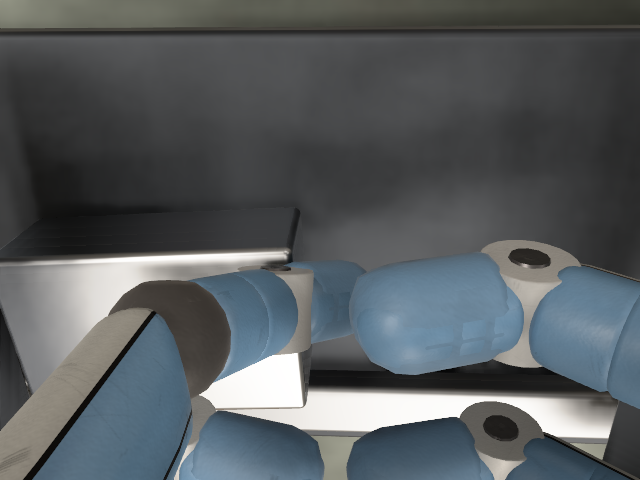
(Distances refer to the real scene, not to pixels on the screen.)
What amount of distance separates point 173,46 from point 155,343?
0.298ft

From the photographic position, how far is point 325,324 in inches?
4.64

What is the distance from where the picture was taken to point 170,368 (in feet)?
0.226

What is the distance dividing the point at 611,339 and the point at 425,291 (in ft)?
0.087

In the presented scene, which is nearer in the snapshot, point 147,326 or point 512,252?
point 147,326

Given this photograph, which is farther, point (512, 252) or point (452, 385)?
point (452, 385)

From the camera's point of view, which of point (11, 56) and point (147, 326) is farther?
point (11, 56)

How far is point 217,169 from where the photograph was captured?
149mm

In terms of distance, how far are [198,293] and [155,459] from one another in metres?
0.028

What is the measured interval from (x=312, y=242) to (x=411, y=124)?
42 millimetres

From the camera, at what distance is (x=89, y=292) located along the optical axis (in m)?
0.134

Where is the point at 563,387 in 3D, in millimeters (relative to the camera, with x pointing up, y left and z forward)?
(-44, -73, 167)

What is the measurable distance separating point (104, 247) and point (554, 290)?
101mm

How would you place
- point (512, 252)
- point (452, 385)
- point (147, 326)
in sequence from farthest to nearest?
1. point (452, 385)
2. point (512, 252)
3. point (147, 326)

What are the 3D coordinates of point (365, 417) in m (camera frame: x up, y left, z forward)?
(-0.055, -0.014, 0.171)

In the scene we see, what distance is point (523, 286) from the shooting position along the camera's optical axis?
0.086 meters

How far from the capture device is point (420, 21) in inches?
5.92

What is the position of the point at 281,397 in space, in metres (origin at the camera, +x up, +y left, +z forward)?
(-0.041, 0.010, 0.145)

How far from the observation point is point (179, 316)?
78mm

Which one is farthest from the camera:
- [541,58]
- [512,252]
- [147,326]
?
[541,58]

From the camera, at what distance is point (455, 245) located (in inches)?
6.10

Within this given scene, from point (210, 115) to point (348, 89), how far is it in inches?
1.42

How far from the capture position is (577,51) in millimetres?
132
